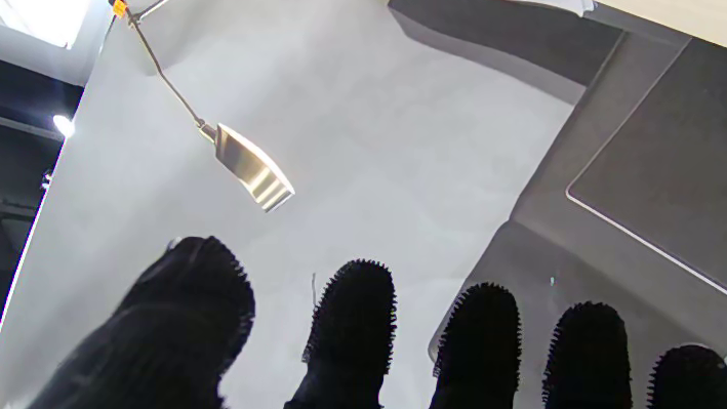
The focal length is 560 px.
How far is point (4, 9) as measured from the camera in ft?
17.219

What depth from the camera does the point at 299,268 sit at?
742 mm

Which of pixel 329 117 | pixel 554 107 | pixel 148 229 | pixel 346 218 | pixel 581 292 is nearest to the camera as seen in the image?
pixel 581 292

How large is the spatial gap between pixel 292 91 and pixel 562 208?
1.573 feet

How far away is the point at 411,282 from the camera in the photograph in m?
0.607

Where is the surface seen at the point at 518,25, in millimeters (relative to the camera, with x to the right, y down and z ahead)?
(179, -204, 658)

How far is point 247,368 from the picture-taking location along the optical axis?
0.739m

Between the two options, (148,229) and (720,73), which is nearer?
(720,73)

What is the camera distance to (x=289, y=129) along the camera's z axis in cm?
85.8

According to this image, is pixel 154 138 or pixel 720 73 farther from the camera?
pixel 154 138

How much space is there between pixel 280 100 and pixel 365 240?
0.306 meters

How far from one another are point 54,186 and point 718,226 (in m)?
1.056

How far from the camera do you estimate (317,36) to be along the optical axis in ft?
2.803

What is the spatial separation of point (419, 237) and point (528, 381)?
0.206 m

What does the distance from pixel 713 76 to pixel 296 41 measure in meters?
0.570

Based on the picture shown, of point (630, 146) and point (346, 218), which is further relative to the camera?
point (346, 218)

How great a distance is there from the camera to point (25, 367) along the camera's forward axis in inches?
45.07

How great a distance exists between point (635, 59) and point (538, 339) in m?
0.282

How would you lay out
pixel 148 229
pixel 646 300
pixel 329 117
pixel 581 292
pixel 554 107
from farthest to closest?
pixel 148 229 → pixel 329 117 → pixel 554 107 → pixel 581 292 → pixel 646 300

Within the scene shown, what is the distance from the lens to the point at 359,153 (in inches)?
29.42

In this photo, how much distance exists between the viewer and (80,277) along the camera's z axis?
42.54 inches

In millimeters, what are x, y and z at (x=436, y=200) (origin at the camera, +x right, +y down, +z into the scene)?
(83, -3, 631)

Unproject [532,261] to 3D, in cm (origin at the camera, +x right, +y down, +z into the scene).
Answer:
(16.3, 5.5, 52.4)
